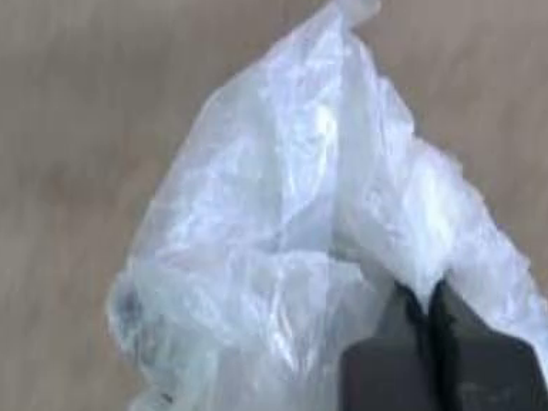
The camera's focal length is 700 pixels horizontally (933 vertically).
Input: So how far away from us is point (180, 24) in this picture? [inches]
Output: Approx. 18.1 inches.
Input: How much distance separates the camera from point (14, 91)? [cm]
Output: Approx. 44.7 centimetres.
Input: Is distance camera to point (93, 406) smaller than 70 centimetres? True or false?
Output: True.
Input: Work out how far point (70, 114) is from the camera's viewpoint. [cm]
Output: Approx. 42.5 centimetres.
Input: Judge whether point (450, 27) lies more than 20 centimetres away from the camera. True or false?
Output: True.
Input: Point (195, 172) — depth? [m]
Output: Approx. 0.147 metres.
